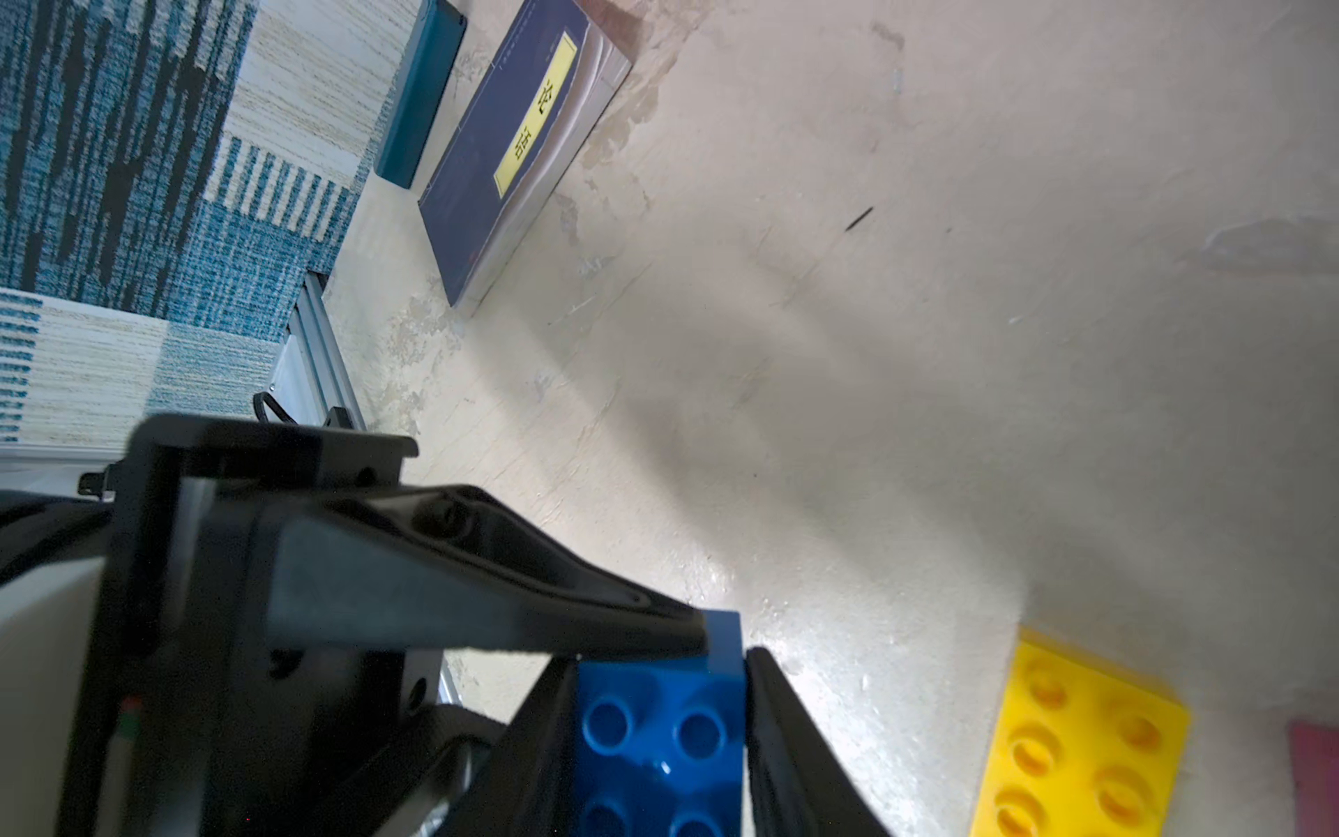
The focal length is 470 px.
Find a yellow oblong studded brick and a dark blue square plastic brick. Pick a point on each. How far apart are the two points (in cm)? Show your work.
Yellow oblong studded brick: at (1090, 734), depth ~ 11.4 cm
Dark blue square plastic brick: at (657, 780), depth ~ 8.3 cm
Offset in the image plane ~ 10.6 cm
Depth offset = 11.4 - 8.3 = 3.1 cm
Straight-line distance = sqrt(offset in the image plane**2 + depth offset**2) = sqrt(10.6**2 + 3.1**2) = 11.0 cm
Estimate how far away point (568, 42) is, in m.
0.271
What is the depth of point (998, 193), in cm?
15.3
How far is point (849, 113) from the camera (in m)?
0.186
